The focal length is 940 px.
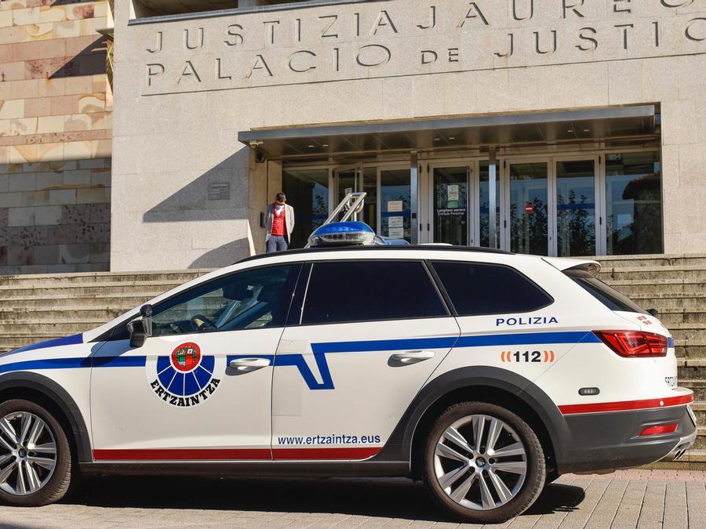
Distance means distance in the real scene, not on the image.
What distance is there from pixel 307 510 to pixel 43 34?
70.6 feet

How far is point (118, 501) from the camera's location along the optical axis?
6660 millimetres

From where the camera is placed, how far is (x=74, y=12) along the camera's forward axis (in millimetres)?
24634

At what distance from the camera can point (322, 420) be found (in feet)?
19.3

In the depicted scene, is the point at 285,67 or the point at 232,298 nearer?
the point at 232,298

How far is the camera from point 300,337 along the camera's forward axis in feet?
19.7

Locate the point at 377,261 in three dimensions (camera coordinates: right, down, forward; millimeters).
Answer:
(163, -21, 6198)

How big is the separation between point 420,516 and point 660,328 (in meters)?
1.90

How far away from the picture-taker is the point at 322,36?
19.0 m

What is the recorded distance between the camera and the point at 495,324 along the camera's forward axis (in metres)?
5.72

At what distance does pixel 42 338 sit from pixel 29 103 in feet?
43.9

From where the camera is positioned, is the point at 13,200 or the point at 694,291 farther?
the point at 13,200

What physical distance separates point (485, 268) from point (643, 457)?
4.88 ft

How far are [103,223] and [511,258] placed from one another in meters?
19.7

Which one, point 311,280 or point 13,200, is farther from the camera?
point 13,200

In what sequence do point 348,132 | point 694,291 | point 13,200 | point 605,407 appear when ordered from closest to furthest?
point 605,407
point 694,291
point 348,132
point 13,200

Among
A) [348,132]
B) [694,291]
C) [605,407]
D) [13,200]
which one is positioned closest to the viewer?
[605,407]

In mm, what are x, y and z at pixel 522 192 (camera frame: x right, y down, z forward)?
(3453, -1475, 19159)

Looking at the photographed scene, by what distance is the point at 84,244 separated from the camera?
79.6ft

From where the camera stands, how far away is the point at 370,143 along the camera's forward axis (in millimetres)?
18879

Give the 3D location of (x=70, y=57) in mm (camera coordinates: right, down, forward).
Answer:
(-7247, -5315, 24592)

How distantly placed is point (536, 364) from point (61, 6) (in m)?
22.2

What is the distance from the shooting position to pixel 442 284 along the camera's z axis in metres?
5.98
